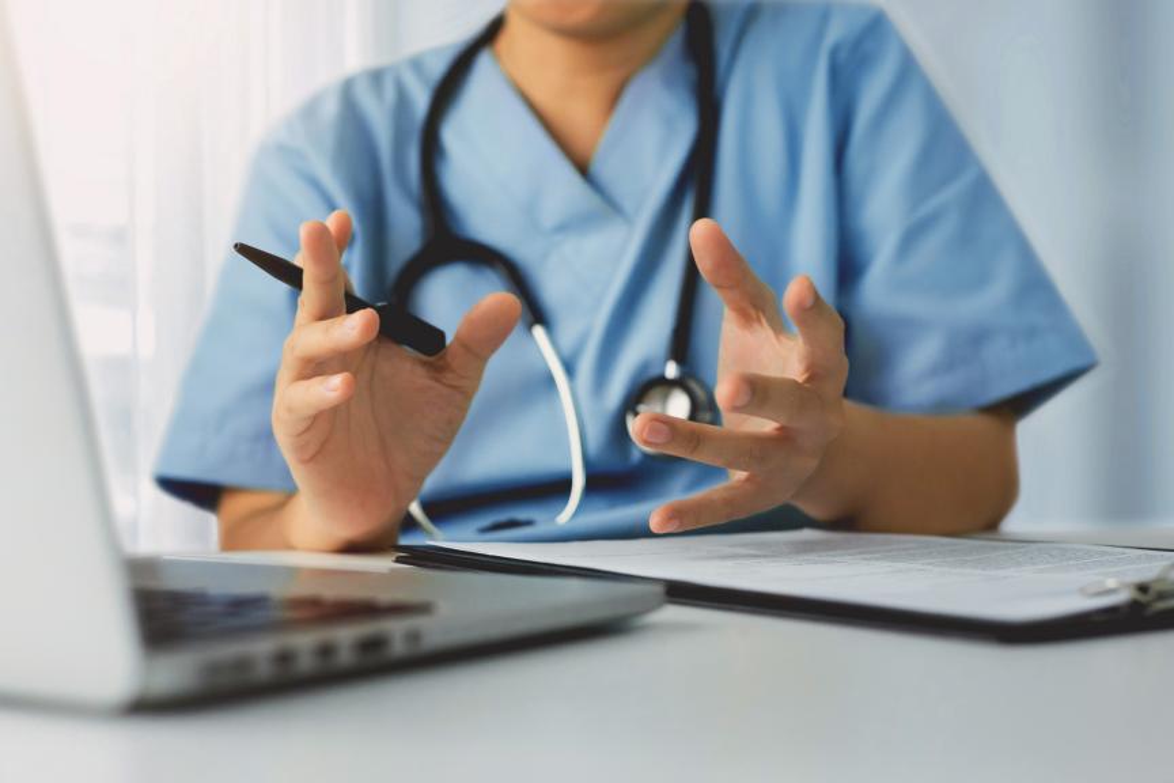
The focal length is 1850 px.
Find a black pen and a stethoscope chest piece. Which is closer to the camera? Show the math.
Black pen: pixel (387, 313), depth: about 86.7 cm
Stethoscope chest piece: pixel (671, 400), depth: about 105.0 cm
Compare the depths: 86.7 < 105.0
Closer to the camera: black pen
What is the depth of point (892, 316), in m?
1.107
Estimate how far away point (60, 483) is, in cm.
51.4
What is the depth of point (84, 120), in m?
1.445
